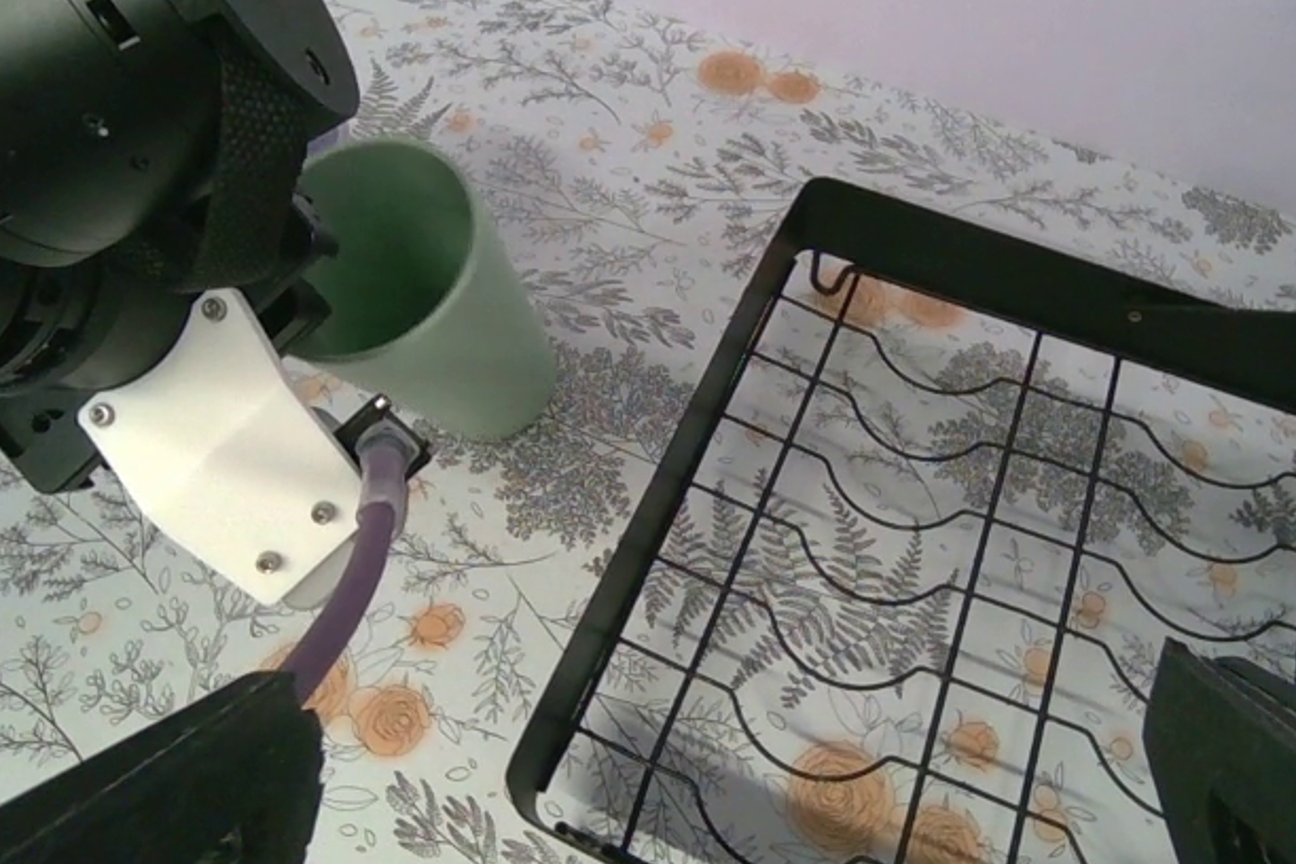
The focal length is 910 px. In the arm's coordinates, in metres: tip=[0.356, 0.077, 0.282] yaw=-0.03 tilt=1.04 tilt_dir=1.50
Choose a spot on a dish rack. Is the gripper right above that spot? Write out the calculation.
Dish rack: pixel (996, 483)
Spot straight below the gripper: below the image
Offset right in the image ≈ 0.124 m
Offset up in the image ≈ 0.174 m
Image right, in the arm's axes = (cos(yaw), sin(yaw)) = (cos(-0.03), sin(-0.03)) = (1.000, -0.030)
Image up, in the arm's axes = (-sin(yaw), cos(yaw)) = (0.030, 1.000)
Move = offset right × image right + offset up × image up = 0.124 × (1.000, -0.030) + 0.174 × (0.030, 1.000) = (0.129, 0.170) m
Goal = tip + move = (0.356, 0.077) + (0.129, 0.170) = (0.485, 0.247) m
Length of the move = √(0.129² + 0.170²) = 0.213 m
Lined up (within 0.02 m)? 0.213 ≥ 0.02, so no
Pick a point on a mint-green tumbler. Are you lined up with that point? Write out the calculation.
Mint-green tumbler: pixel (435, 339)
Spot straight below the gripper: below the image
Offset right in the image ≈ -0.100 m
Offset up in the image ≈ 0.163 m
Image right, in the arm's axes = (cos(yaw), sin(yaw)) = (cos(-0.03), sin(-0.03)) = (1.000, -0.030)
Image up, in the arm's axes = (-sin(yaw), cos(yaw)) = (0.030, 1.000)
Move = offset right × image right + offset up × image up = -0.100 × (1.000, -0.030) + 0.163 × (0.030, 1.000) = (-0.095, 0.166) m
Goal = tip + move = (0.356, 0.077) + (-0.095, 0.166) = (0.261, 0.243) m
Length of the move = √((-0.095)² + 0.166²) = 0.191 m
Lined up (within 0.02 m)? 0.191 ≥ 0.02, so no
